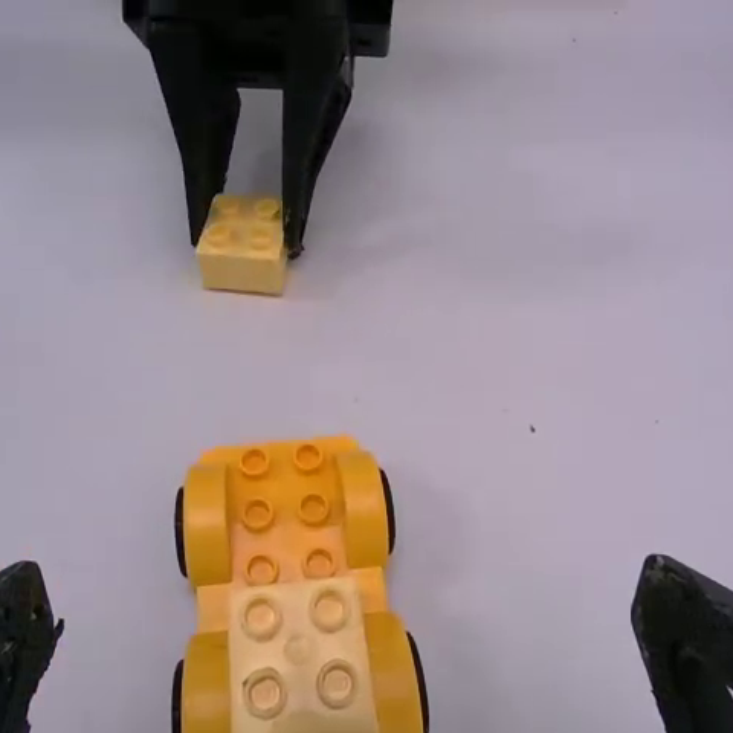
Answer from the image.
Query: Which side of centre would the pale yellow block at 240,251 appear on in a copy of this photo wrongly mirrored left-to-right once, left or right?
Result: right
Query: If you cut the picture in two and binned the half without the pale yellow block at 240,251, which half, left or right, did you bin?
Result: right
